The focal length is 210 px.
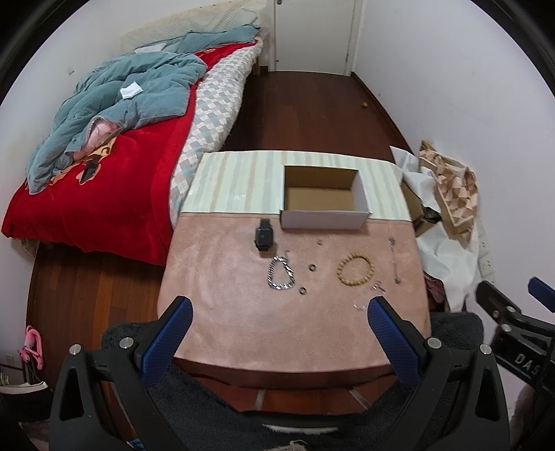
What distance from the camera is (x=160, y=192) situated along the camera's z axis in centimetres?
45.1

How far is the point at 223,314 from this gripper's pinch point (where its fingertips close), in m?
0.287

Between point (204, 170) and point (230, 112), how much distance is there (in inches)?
13.06

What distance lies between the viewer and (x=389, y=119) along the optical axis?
1.343 m

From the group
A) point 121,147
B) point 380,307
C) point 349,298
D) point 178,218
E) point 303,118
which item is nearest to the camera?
point 380,307

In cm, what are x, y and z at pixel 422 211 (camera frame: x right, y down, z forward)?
(63.1, -10.7, 77.7)

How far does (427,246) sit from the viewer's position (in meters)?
0.771

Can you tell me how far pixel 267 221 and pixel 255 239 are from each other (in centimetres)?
4.7

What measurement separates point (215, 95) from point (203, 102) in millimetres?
73

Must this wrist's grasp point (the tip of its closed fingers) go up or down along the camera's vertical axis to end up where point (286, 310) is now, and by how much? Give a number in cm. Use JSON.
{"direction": "down", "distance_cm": 10.5}

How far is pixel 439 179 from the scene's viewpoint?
806mm

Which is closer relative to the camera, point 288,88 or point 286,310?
point 286,310

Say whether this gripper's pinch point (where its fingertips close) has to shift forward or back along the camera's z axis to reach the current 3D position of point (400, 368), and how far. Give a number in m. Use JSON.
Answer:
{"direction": "back", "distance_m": 0.062}

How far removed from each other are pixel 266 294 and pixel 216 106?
2.259 ft

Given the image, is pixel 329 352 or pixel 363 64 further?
pixel 363 64

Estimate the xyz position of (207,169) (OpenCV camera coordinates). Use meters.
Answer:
(-0.194, -0.178, 0.534)

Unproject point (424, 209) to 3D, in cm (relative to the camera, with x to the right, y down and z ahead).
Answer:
(64.9, -11.6, 78.8)

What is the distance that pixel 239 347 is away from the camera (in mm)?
345

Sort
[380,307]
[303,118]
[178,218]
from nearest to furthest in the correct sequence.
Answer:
1. [380,307]
2. [178,218]
3. [303,118]

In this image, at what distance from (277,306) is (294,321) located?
4.2 cm

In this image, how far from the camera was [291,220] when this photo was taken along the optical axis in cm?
42.6

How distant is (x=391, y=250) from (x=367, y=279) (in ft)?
0.314

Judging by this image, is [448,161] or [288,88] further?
[288,88]

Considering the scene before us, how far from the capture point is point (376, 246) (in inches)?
17.20

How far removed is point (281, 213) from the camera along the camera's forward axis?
40.3 centimetres

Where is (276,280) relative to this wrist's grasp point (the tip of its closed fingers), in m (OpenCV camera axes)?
(-0.005, 0.052, 0.274)

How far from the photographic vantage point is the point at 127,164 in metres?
0.476
